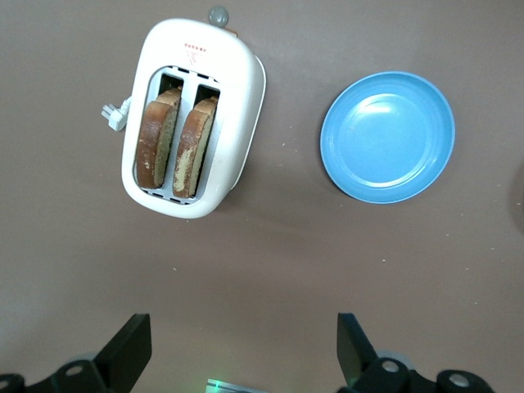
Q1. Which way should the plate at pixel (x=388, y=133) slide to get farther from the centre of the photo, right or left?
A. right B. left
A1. A.

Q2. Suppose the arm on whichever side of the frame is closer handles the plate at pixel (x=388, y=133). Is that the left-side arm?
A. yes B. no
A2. B.

